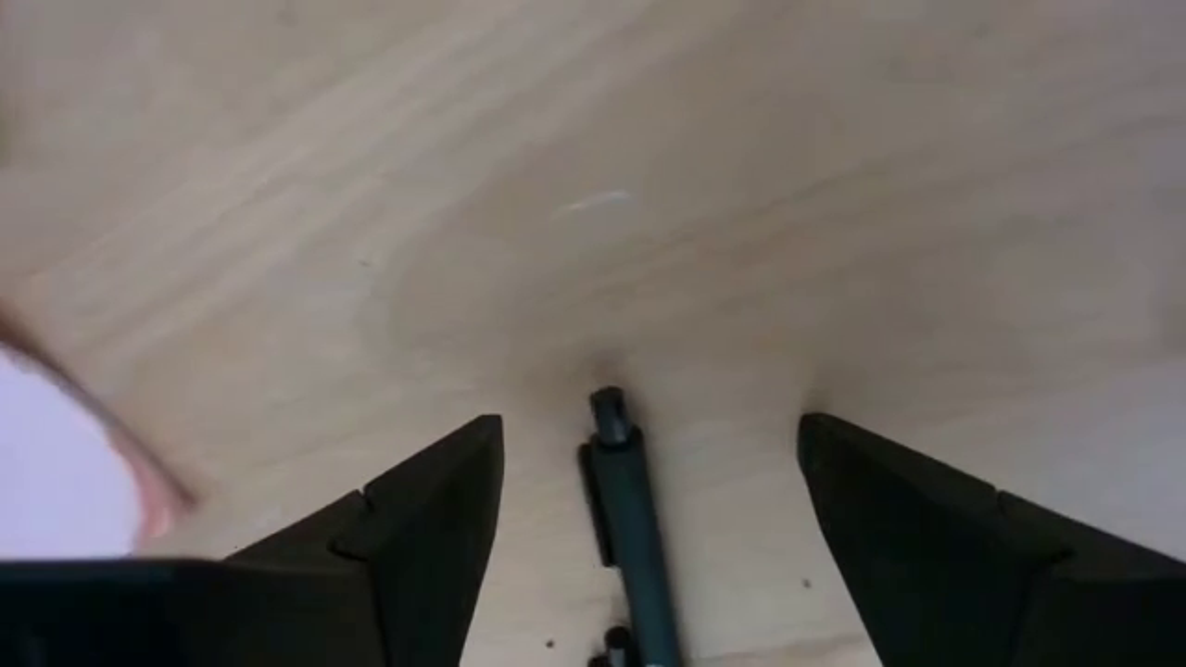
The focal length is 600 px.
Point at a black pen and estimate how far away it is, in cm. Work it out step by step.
Position in the image: (627, 510)
Endpoints: (595, 533), (658, 524)
Size in pixels = √((658 − 595)² + (533 − 524)²) = 64 px
Physical size ≈ 1.3 cm
Depth = focal length × physical size ÷ size in pixels = 600 × 1.3 ÷ 64 = 12.2 cm
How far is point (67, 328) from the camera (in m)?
0.116
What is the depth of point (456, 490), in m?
0.079
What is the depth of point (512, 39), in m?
0.082
